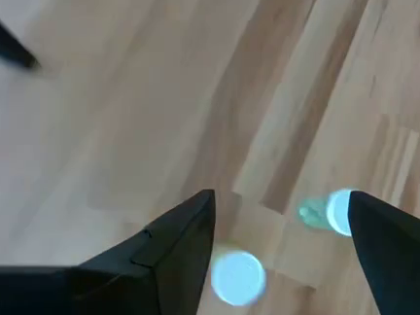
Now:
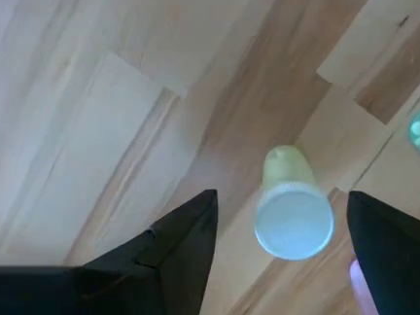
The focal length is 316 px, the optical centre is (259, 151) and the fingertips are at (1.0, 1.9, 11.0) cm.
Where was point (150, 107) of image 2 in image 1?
[114, 238]
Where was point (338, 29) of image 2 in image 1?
[241, 158]
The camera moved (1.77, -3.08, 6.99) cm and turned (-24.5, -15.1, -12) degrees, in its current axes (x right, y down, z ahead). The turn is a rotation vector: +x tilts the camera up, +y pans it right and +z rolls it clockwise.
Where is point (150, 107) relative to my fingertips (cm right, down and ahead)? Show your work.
Same point in image 1: (114, 238)
Lens distortion: small
With the camera's turn undone = (114, 238) rotated by (24.5, 15.1, 12) degrees = (207, 78)
Disparity in x = 207 - 150 = 57 px
Pixels from centre = 207 - 259 = -52 px
Depth = (focal length * move right - pixels from centre * move ahead) / disparity = (316 * 1.77 - (-52) * 6.99) / 57 = (559.32 - (-363.48)) / 57 = 922.8 / 57 = 16.2 cm
Right of the camera = (x - centre x) * depth / focal length = (150 - 259) * 16.2 / 316 = -5.6 cm
Down from the camera = (y - centre y) * depth / focal length = (107 - 151) * 16.2 / 316 = -2.3 cm
Offset = (right, down, depth) - fingertips = (-5.6, -2.3, 16.2) - (1.0, 1.9, 11.0) = (-6.6, -4.2, 5.2) cm
If I closed now, would that point be between the fingertips? no
